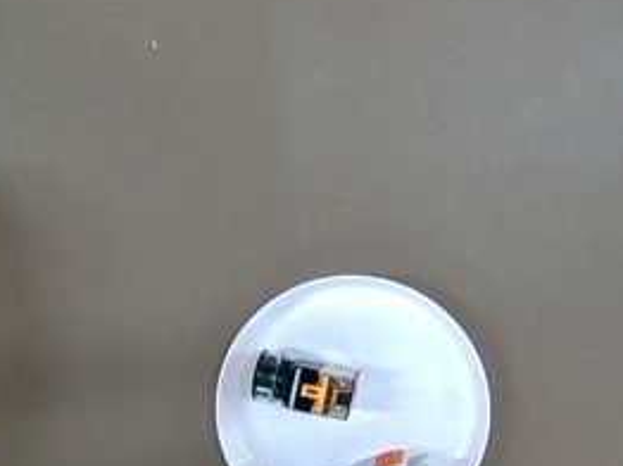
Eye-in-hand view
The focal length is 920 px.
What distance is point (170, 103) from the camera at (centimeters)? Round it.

approx. 64 centimeters

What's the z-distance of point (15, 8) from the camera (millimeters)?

approx. 658 millimeters

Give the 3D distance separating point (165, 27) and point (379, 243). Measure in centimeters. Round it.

approx. 20 centimeters

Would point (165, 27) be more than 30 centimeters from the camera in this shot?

yes

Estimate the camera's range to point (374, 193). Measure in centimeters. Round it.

approx. 63 centimeters

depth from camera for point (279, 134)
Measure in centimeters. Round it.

approx. 63 centimeters

